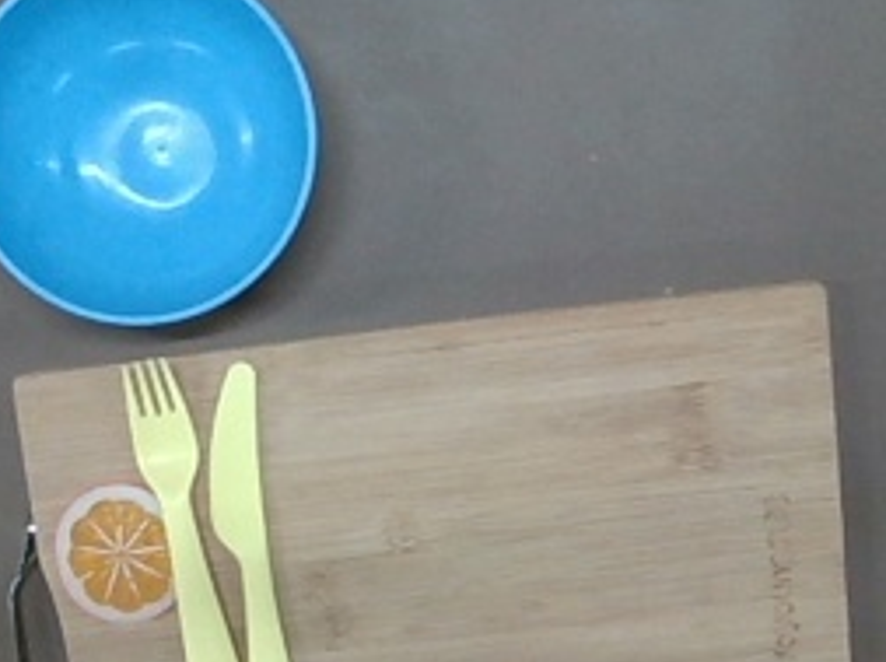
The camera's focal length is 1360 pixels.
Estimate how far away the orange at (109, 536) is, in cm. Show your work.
Real size ≈ 5.5 cm
Endpoints: (103, 490), (122, 621)
Apparent size = √((122 − 103)² + (621 − 490)²) = 132 px
Distance = focal length × real size / apparent size = 1360 × 5.5 / 132 = 56.7 cm
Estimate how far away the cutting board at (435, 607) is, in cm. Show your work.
Real size ≈ 31.9 cm
Endpoints: (68, 648), (840, 562)
Apparent size = √((840 − 68)² + (648 − 562)²) = 777 px
Distance = focal length × real size / apparent size = 1360 × 31.9 / 777 = 55.8 cm
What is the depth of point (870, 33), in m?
0.530
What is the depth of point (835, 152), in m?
0.538
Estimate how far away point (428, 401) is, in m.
0.545
